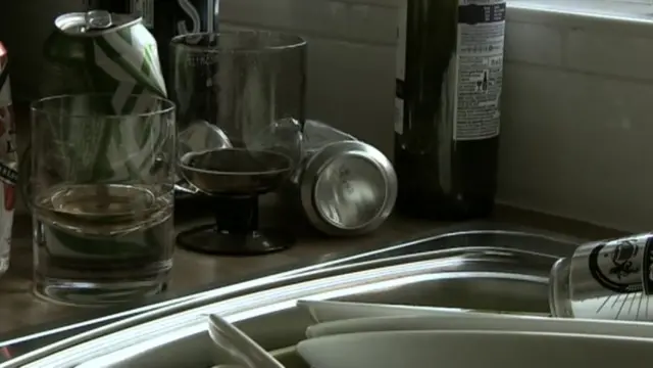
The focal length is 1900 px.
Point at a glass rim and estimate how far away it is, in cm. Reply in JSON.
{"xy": [158, 111], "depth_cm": 101.4}
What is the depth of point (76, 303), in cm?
100.3
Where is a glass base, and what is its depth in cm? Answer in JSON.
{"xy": [97, 291], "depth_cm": 99.9}
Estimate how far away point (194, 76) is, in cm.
109.8
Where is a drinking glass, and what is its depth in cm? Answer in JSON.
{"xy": [238, 129], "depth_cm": 110.8}
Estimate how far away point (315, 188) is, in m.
1.122
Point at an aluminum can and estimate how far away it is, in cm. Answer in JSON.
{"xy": [102, 56], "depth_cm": 109.1}
